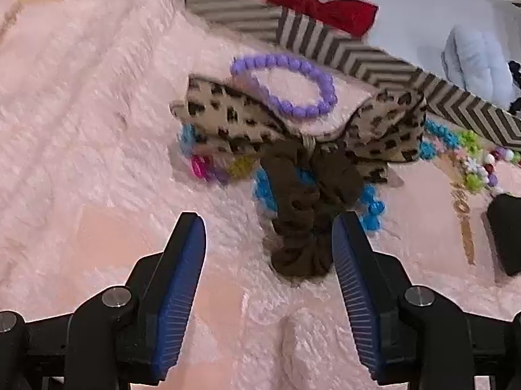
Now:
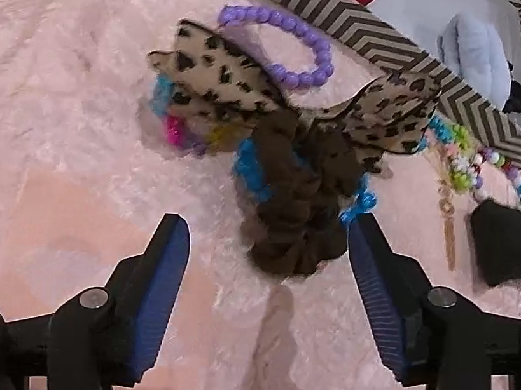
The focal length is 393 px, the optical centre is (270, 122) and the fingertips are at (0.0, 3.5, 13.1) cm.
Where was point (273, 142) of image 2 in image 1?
[277, 165]
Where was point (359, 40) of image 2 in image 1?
[359, 68]
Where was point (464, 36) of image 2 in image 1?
[461, 47]
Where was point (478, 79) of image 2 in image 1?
[479, 84]
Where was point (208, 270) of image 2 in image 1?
[235, 278]
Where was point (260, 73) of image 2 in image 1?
[262, 109]
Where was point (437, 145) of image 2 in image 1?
[447, 151]
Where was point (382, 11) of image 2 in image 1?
[380, 39]
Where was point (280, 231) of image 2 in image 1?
[290, 238]
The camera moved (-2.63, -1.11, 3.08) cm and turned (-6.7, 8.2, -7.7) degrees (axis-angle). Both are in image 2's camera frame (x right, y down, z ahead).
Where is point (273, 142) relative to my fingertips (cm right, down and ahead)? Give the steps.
Match in image 1: (277, 165)
Lens distortion: small
Without the rotation = (277, 165) rotated by (6.7, -8.2, 7.7) degrees = (218, 116)
Disparity in x = 218 - 273 = -55 px
Pixels from centre = 218 - 270 = -52 px
Depth = (focal length · move right - pixels from centre · move ahead) / disparity = (393 · (-2.63) - (-52) · 3.08) / (-55) = (-1033.59 - (-160.16)) / (-55) = -873.43 / (-55) = 15.9 cm
Right of the camera = (x - centre x) · depth / focal length = (273 - 270) · 15.9 / 393 = 0.1 cm
Down from the camera = (y - centre y) · depth / focal length = (142 - 122) · 15.9 / 393 = 0.8 cm
Offset = (right, down, depth) - fingertips = (0.1, 0.8, 15.9) - (0.0, 3.5, 13.1) = (0.1, -2.7, 2.8) cm
Would closing now pinch that exact spot? no
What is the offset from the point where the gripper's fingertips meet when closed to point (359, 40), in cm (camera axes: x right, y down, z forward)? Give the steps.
Match in image 1: (359, 68)
Lens distortion: small
Without the rotation = (359, 68) rotated by (6.7, -8.2, 7.7) degrees = (312, 31)
Disparity in x = 312 - 359 = -47 px
Pixels from centre = 312 - 270 = 42 px
Depth = (focal length · move right - pixels from centre · move ahead) / disparity = (393 · (-2.63) - 42 · 3.08) / (-47) = (-1033.59 - 129.36) / (-47) = -1162.95 / (-47) = 24.7 cm
Right of the camera ≈ 5.8 cm
Down from the camera ≈ -5.3 cm
Offset = (right, down, depth) - fingertips = (5.8, -5.3, 24.7) - (0.0, 3.5, 13.1) = (5.8, -8.8, 11.6) cm
Would closing now pinch that exact spot? no
